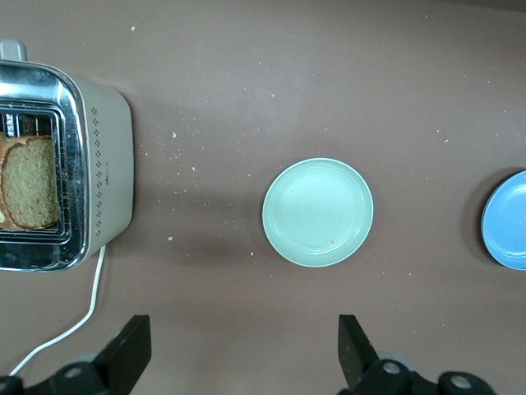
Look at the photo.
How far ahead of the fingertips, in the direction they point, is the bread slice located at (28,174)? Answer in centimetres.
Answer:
19.4 centimetres
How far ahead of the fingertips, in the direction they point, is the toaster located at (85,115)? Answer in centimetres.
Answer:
22.0 centimetres
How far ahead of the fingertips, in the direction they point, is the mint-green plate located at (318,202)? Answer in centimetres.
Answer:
41.4 centimetres
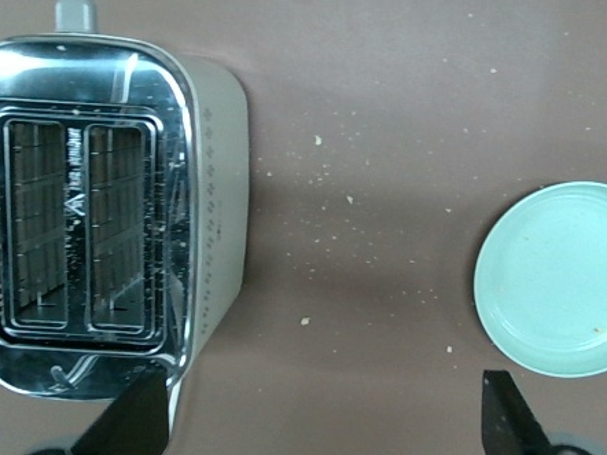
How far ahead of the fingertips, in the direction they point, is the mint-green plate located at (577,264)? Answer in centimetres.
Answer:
36.3 centimetres
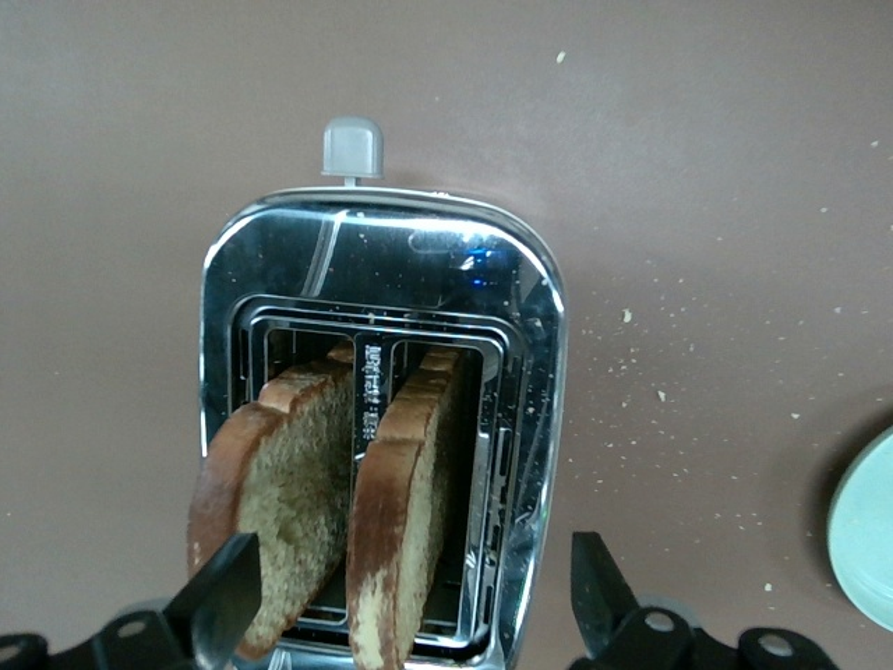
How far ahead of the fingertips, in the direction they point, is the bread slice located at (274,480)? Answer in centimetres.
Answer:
4.1 centimetres
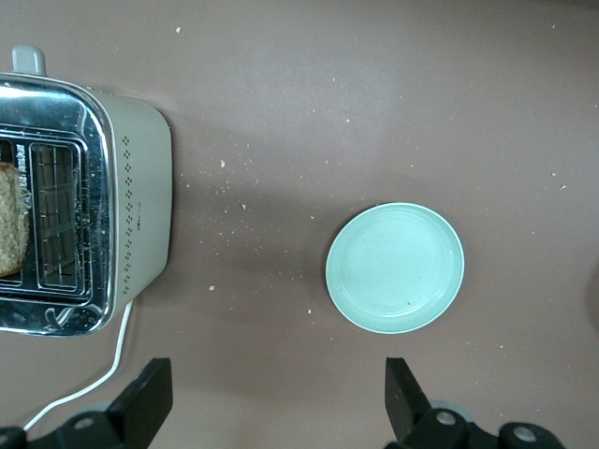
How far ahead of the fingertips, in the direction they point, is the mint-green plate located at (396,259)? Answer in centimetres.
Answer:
36.6 centimetres
